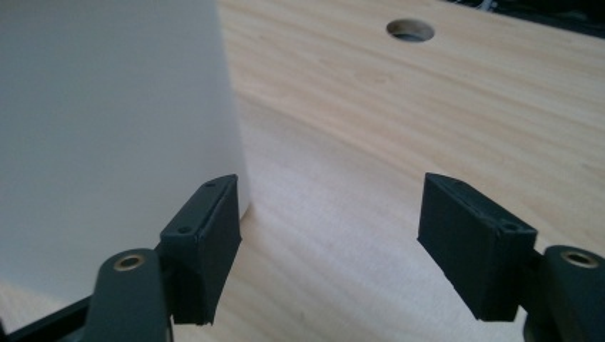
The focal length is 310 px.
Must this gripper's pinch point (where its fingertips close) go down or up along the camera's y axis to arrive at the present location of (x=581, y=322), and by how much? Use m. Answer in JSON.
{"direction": "down", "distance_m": 0.017}

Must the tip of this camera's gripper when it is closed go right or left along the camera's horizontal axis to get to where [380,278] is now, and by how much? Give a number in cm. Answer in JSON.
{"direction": "right", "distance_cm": 3.3}

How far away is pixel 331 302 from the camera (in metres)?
0.158

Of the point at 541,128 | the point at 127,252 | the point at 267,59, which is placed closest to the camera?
the point at 127,252

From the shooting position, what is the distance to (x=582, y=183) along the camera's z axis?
0.200 m

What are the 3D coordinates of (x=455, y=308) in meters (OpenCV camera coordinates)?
(0.078, 0.070, 0.156)

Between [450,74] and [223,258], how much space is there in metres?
0.265

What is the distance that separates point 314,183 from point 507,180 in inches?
4.99

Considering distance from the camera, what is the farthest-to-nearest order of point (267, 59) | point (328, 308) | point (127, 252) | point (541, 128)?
point (267, 59) > point (541, 128) > point (328, 308) > point (127, 252)

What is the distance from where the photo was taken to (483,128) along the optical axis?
9.10 inches

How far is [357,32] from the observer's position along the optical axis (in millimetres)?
321

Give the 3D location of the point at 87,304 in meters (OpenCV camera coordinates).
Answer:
(-0.042, 0.026, 0.060)

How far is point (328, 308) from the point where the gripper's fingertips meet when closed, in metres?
0.077

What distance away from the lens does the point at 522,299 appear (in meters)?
0.069

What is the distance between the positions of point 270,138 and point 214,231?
0.157m

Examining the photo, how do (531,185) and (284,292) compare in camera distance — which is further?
(531,185)

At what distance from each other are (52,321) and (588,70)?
38.6cm

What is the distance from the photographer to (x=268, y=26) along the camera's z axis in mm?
331

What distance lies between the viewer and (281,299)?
0.160 meters

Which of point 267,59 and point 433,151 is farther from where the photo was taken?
point 267,59

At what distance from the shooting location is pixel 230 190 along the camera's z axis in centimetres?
9.4

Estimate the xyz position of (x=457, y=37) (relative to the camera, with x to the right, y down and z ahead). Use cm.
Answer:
(15.7, -13.4, 31.1)

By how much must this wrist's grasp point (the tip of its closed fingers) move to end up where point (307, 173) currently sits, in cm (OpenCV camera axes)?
(-0.5, -0.5, 9.7)

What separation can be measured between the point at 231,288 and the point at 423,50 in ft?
0.889

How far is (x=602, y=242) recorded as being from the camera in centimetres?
17.5

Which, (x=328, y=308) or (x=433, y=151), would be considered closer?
(x=328, y=308)

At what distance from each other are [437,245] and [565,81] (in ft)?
0.886
